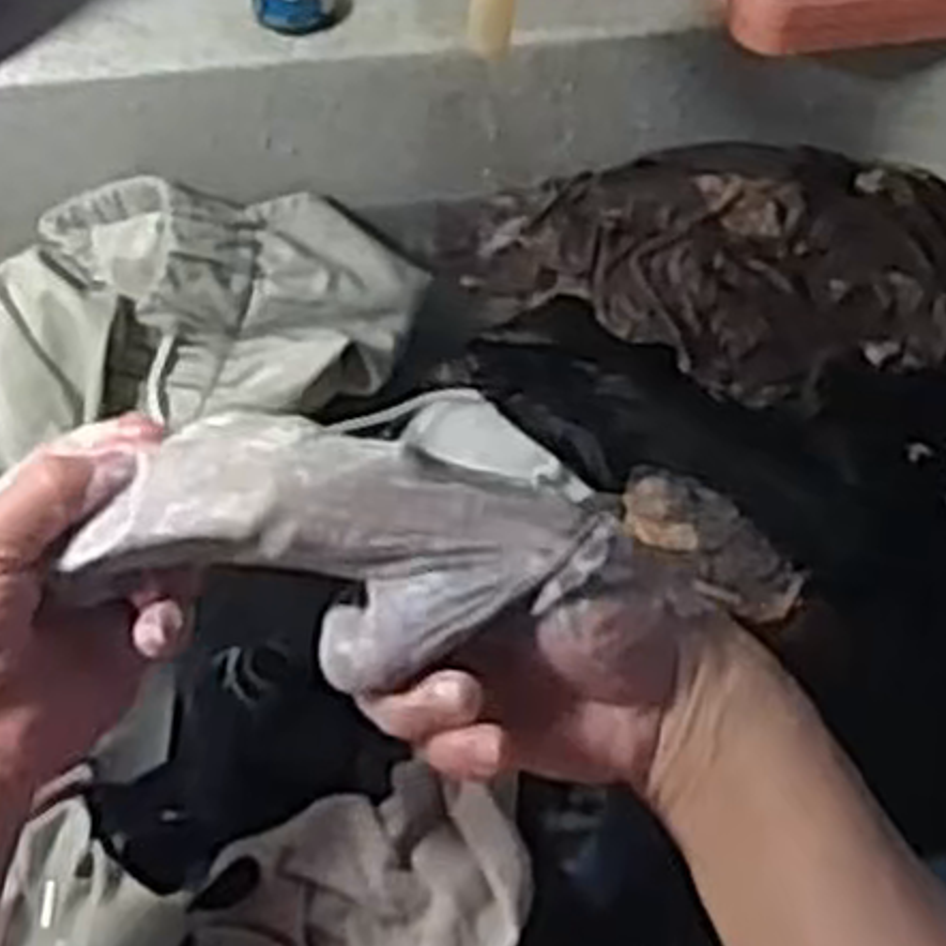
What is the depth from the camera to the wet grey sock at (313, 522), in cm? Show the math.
Opposite edges: (136, 458), (605, 581)
Real size parallel to the image plane ≈ 14.7 cm
Size in the image = √((605 − 136)² + (581 − 458)²) = 485 px
Focal length ≈ 1650 px
Distance = focal length × real size / size in the image = 1650 × 14.7 / 485 = 50.0 cm
